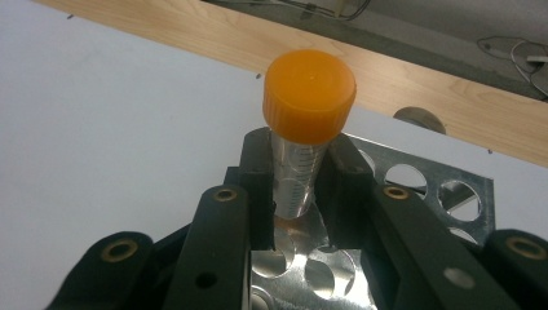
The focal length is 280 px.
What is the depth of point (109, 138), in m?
0.21
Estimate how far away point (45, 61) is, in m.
0.24
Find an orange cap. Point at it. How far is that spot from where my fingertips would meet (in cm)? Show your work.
Where the fingertips would meet: pixel (295, 171), depth ~ 11.2 cm
Orange cap: pixel (309, 80), depth ~ 5.6 cm
Forward = object depth - fingertip depth = 5.6 - 11.2 = -5.6 cm
Right of the fingertips ~ -0.2 cm
Down from the fingertips ~ -2.1 cm
Straight-line distance = sqrt(forward**2 + right**2 + down**2) = sqrt((-5.6)**2 + (-0.2)**2 + (-2.1)**2) = 6.0 cm
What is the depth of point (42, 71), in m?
0.24
